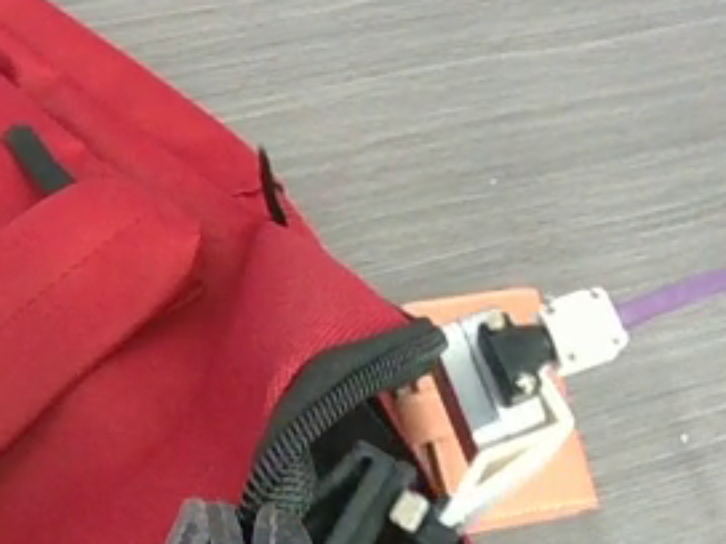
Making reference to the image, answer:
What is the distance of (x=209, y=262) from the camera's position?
0.416 metres

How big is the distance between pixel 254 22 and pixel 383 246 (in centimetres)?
13.0

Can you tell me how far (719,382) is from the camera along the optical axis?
0.515 meters

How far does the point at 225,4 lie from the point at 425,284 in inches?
6.72

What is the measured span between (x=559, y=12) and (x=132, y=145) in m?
0.258

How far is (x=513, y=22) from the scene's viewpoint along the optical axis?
0.566m

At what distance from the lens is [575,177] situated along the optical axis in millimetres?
540

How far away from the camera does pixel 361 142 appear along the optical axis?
0.518 metres

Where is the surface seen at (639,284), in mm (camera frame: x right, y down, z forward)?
(133, 7, 525)

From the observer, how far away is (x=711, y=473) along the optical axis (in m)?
0.496

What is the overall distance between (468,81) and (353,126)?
2.65 inches

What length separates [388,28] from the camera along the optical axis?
0.546m

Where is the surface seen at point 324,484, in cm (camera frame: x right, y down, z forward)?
(-1.0, 5.4, 26.4)

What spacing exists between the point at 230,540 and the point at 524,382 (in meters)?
0.177

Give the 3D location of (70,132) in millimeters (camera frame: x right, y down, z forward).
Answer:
(-117, -56, 419)

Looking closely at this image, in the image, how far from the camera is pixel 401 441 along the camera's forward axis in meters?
0.287

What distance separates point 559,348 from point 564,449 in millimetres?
184

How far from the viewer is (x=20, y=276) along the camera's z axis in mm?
374
